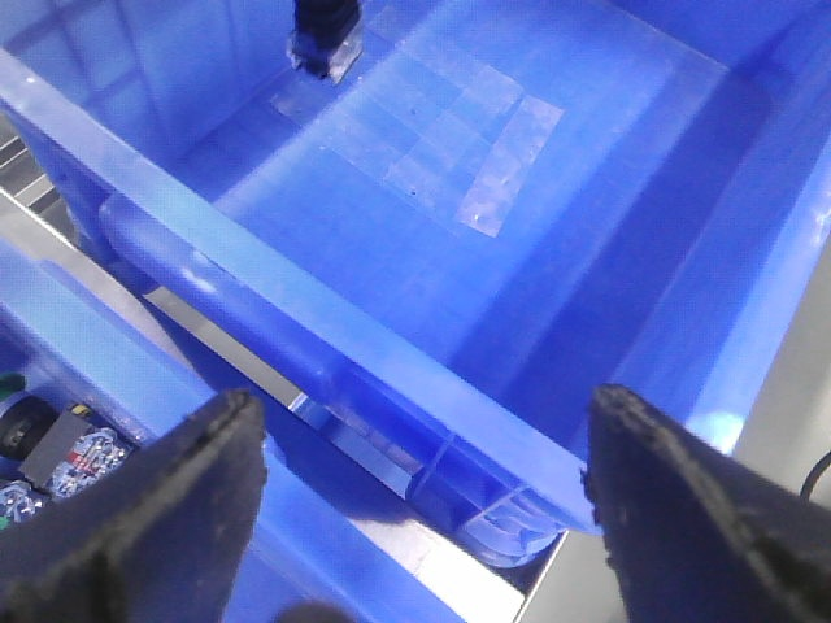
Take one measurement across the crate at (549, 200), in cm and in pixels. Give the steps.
True size ≈ 32.0 cm
Edge pixels: (130, 282), (804, 282)
Size in the image = 804 - 130 = 674 px
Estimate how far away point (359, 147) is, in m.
0.434
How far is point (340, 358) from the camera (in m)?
0.203
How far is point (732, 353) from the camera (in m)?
0.206
